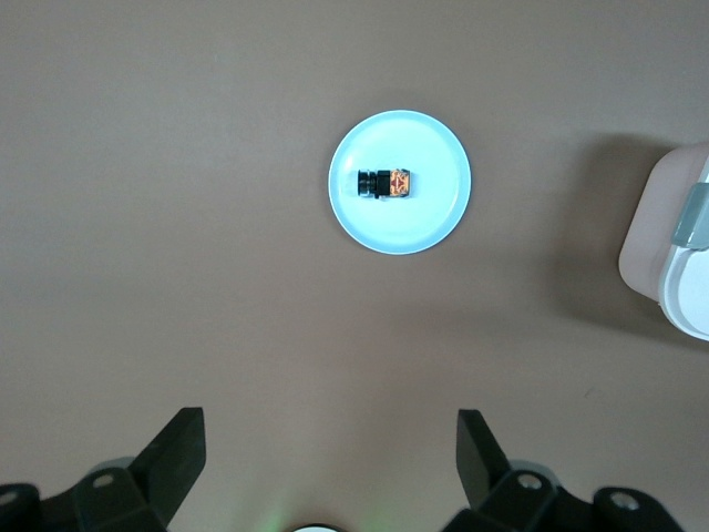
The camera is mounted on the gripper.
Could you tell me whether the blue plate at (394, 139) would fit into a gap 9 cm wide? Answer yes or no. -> No.
